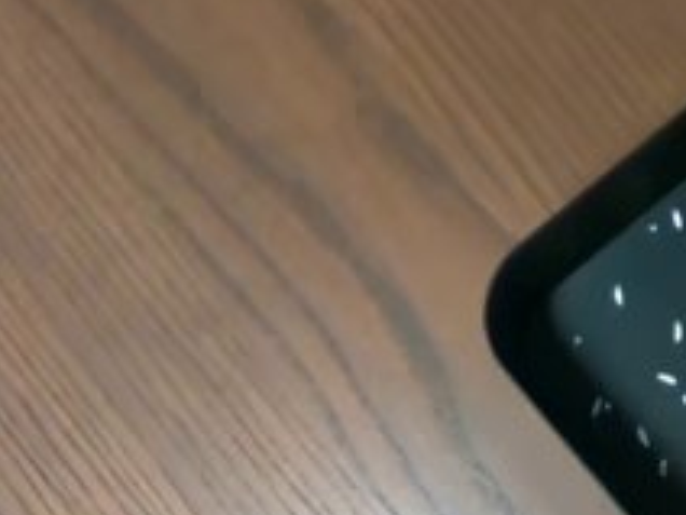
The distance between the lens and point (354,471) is 35.3 cm.
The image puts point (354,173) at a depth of 37.0 cm.
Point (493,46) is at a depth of 36.5 cm.
